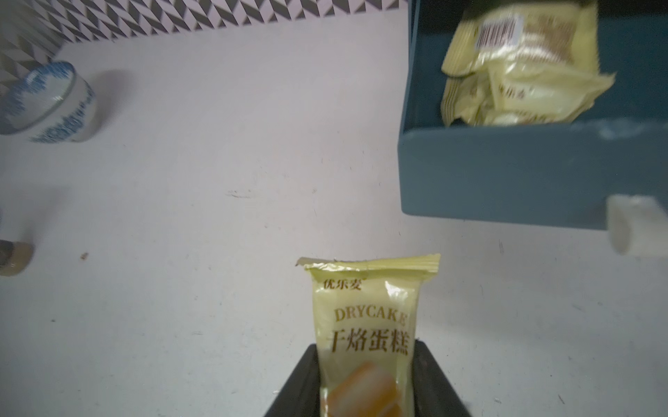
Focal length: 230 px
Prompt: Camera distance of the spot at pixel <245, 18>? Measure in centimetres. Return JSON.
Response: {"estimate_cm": 37.8}

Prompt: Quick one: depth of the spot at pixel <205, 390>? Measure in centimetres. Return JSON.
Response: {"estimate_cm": 20.4}

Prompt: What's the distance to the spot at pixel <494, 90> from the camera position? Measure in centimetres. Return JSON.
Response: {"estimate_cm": 13.9}

